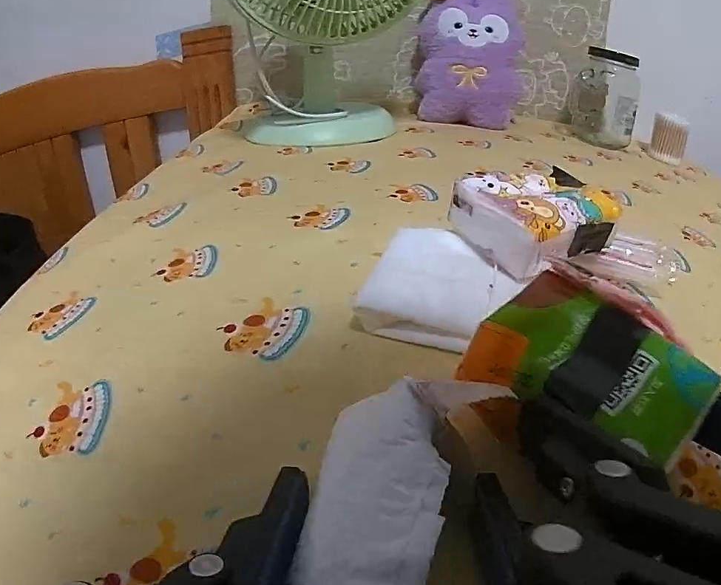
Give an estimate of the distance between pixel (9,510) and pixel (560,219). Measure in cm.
24
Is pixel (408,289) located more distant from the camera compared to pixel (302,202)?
Nope
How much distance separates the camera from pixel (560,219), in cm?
17
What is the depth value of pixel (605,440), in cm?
9
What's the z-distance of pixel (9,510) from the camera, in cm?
11
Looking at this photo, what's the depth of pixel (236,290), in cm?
21
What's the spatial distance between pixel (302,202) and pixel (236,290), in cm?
11
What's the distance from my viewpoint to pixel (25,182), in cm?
68
